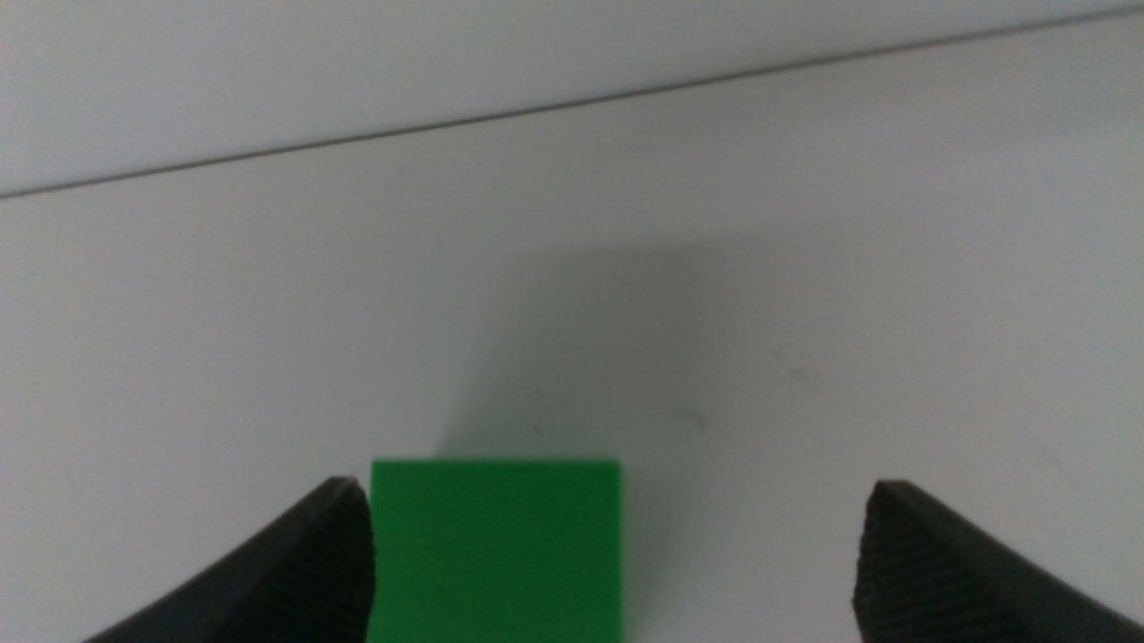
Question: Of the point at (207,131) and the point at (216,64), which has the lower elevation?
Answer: the point at (207,131)

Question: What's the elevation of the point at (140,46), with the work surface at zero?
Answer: around 5.9 centimetres

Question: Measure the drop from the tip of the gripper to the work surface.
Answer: around 9.2 centimetres

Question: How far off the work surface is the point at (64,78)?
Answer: around 5.2 centimetres

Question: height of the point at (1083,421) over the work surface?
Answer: around 0.0 centimetres

